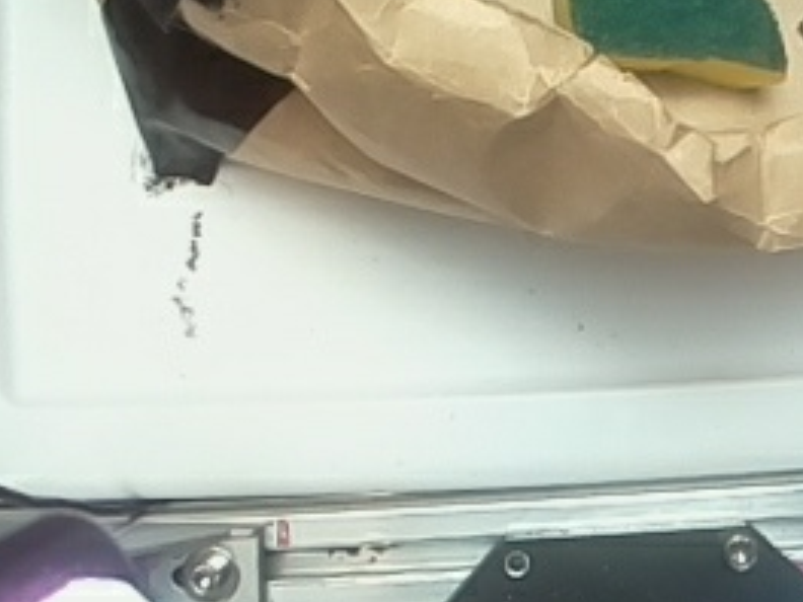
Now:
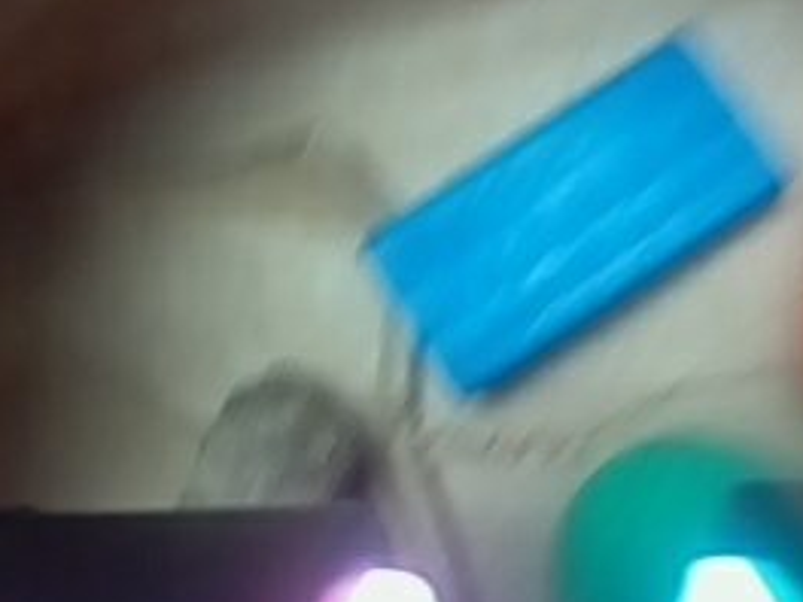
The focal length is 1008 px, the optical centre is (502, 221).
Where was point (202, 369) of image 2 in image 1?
out of view
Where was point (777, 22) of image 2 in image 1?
out of view
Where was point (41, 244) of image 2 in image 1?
out of view
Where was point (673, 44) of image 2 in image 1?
out of view
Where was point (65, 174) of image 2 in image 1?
out of view
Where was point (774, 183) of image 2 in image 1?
out of view
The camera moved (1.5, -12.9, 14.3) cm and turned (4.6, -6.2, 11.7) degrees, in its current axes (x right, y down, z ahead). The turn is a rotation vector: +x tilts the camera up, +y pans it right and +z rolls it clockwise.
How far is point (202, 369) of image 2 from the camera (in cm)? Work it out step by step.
Same point in image 1: out of view, so can't triangulate
Depth by eye: about 17.2 cm
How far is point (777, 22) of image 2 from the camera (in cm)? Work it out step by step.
Same point in image 1: out of view, so can't triangulate
Depth by eye: about 16.4 cm
